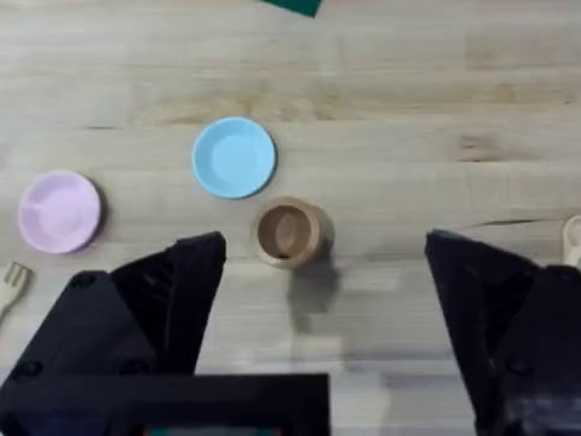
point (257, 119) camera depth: 437 mm
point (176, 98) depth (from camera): 449 mm
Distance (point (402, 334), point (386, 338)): 15 mm
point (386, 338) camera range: 396 mm
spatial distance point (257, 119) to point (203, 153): 61 mm
